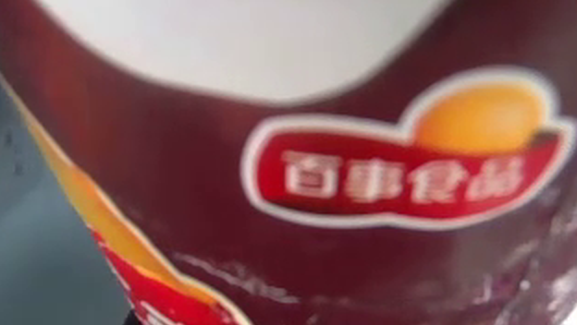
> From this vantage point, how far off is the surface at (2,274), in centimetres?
Approx. 34 centimetres
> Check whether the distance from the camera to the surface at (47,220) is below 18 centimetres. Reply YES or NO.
NO
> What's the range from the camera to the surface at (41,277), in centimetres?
Approx. 34 centimetres
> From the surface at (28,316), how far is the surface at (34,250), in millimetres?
Approx. 49 millimetres
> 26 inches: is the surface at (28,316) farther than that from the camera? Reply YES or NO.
NO
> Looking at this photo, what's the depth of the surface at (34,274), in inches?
Approx. 13 inches
